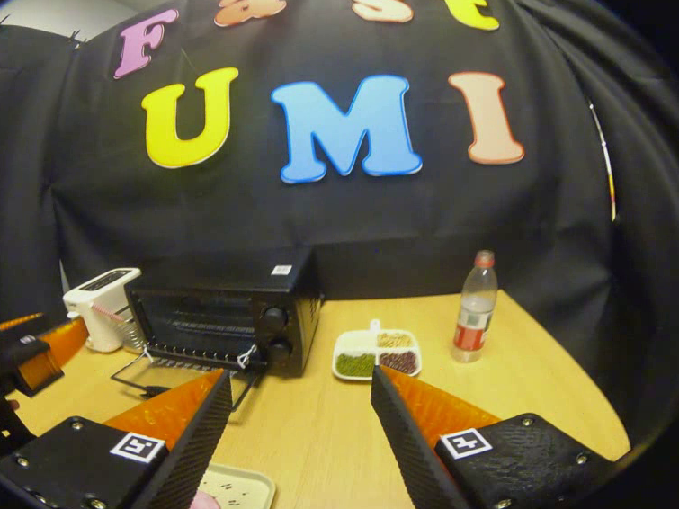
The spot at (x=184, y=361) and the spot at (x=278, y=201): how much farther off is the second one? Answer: about 24 cm
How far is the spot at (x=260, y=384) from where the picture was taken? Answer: about 44 cm
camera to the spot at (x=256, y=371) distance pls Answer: about 43 cm
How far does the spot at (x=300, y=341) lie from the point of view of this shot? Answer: about 43 cm
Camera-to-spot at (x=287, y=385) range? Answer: about 44 cm
